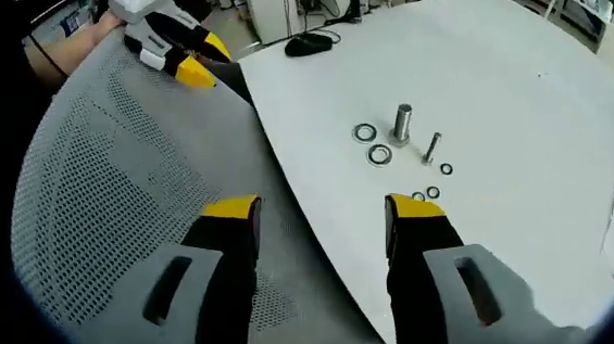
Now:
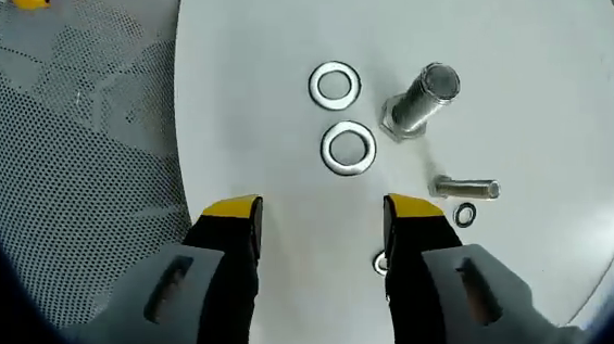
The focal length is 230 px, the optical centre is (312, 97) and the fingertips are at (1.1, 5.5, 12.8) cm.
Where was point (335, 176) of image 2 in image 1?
[377, 166]
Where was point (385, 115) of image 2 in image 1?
[390, 136]
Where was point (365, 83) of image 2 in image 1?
[377, 128]
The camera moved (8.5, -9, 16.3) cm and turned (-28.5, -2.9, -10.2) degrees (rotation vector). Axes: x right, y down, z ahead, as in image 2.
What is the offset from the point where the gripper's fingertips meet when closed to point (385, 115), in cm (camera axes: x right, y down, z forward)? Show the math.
Match in image 1: (390, 136)
Lens distortion: too large to triangulate
Estimated depth ≈ 14.0 cm
Right of the camera ≈ 4.6 cm
Down from the camera ≈ 1.1 cm
Offset = (right, down, depth) − fingertips = (4.6, 1.1, 14.0) − (1.1, 5.5, 12.8) = (3.5, -4.4, 1.2) cm
Between the fingers? no
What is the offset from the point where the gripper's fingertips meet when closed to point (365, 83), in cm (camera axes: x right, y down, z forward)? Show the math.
Match in image 1: (377, 128)
Lens distortion: too large to triangulate
Estimated depth ≈ 16.1 cm
Right of the camera = (x − centre x) × depth ÷ focal length = (365 − 312) × 16.1 ÷ 230 = 3.7 cm
Down from the camera = (y − centre y) × depth ÷ focal length = (83 − 97) × 16.1 ÷ 230 = -1.0 cm
Offset = (right, down, depth) − fingertips = (3.7, -1.0, 16.1) − (1.1, 5.5, 12.8) = (2.6, -6.5, 3.3) cm
Between the fingers? no
